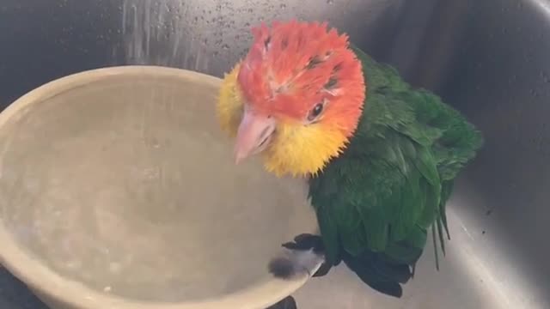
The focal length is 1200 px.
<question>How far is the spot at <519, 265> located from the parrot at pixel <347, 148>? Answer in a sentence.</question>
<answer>It's about 14.6 centimeters.</answer>
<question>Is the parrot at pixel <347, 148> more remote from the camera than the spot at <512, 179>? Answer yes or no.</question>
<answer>No</answer>
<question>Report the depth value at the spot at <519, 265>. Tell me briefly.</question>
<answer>Close to 59.3 centimeters.</answer>
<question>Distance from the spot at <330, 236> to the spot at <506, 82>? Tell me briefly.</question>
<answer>roughly 13.4 centimeters</answer>
